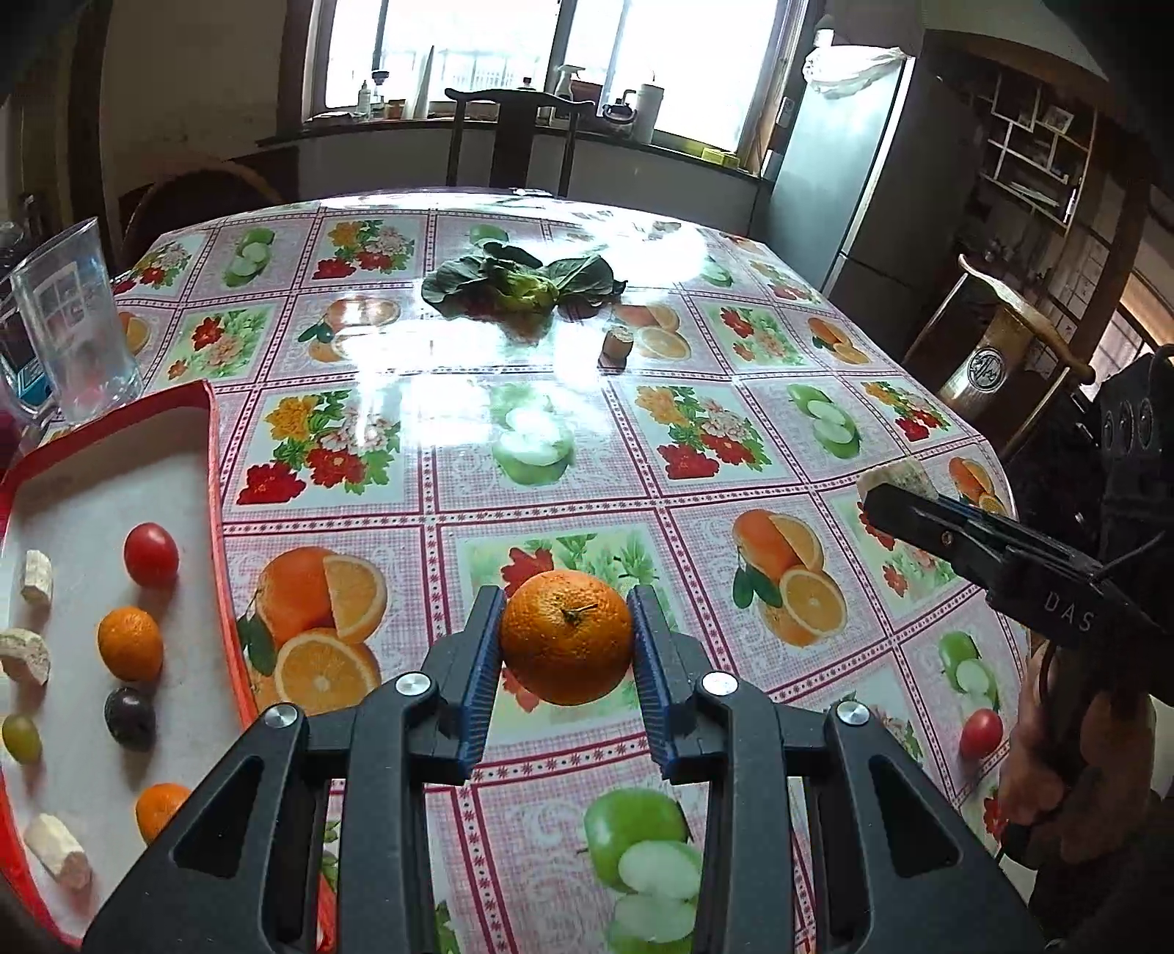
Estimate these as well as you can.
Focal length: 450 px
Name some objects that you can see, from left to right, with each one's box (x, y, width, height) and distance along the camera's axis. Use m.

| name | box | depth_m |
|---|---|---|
| green leafy vegetable | [422, 239, 205, 74] | 0.352 |
| wooden chair | [445, 88, 151, 109] | 1.074 |

